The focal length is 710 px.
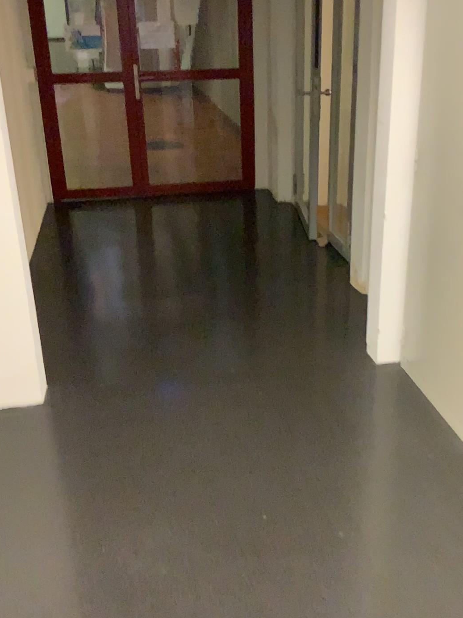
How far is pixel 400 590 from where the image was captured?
6.66 feet

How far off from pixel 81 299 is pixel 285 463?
202 centimetres

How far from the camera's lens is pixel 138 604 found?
6.65 ft

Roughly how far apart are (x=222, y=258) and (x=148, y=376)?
1.65 meters

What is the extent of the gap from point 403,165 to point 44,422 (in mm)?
1811

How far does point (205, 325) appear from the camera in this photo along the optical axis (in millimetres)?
3812

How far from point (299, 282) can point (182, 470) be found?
2.01 meters

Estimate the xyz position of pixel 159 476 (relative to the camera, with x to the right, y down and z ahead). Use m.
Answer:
(-0.26, 0.60, 2.57)

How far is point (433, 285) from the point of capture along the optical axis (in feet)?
9.25

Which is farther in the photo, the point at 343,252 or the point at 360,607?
the point at 343,252

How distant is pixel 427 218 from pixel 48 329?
2103 millimetres

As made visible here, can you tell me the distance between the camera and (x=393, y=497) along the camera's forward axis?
7.92ft

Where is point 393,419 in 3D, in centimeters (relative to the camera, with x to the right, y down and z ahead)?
(66, 45, 286)

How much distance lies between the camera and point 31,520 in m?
2.39

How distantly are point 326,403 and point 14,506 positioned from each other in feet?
4.27

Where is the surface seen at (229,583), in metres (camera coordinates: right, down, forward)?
(-0.01, 0.80, 2.08)

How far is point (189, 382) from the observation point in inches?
127

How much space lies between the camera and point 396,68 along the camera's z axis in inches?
110

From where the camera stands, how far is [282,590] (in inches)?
80.8
